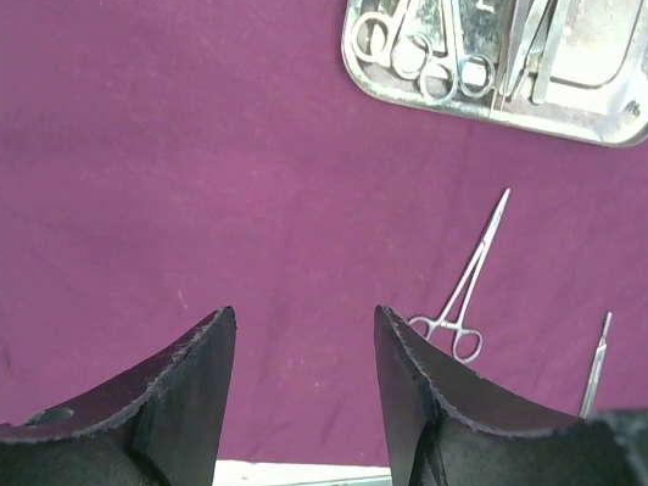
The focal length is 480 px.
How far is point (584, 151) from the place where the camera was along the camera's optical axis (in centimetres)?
34.5

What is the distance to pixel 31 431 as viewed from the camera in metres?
0.061

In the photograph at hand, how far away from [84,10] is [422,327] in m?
0.305

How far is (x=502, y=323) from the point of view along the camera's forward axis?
0.377 meters

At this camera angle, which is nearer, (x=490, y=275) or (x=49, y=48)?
(x=49, y=48)

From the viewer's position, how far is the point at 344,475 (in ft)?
1.298

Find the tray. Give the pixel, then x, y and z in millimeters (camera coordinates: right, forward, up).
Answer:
(602, 22), at (192, 318, 152)

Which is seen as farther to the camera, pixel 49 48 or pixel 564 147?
pixel 564 147

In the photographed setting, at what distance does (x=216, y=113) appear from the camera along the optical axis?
11.59 inches

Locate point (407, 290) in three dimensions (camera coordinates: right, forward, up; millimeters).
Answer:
(62, 354, -35)

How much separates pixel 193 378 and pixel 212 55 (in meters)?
0.238

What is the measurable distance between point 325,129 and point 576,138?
0.611ft

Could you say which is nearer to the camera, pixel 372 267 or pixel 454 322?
pixel 372 267

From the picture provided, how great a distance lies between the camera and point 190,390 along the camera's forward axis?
9.5 cm

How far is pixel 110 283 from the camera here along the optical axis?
0.314m

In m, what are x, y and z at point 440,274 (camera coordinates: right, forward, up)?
(0.087, 0.355, -0.024)

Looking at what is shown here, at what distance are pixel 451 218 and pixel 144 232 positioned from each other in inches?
8.34

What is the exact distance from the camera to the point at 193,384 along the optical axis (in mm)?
96
